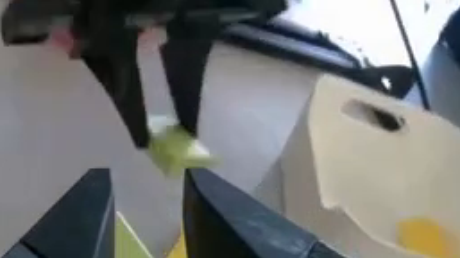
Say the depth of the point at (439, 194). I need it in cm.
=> 53 centimeters
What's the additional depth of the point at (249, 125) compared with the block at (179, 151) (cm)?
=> 24 centimeters
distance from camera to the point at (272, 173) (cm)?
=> 53 centimeters
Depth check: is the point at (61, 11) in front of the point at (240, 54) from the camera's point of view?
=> yes
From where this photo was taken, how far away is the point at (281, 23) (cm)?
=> 75 centimeters
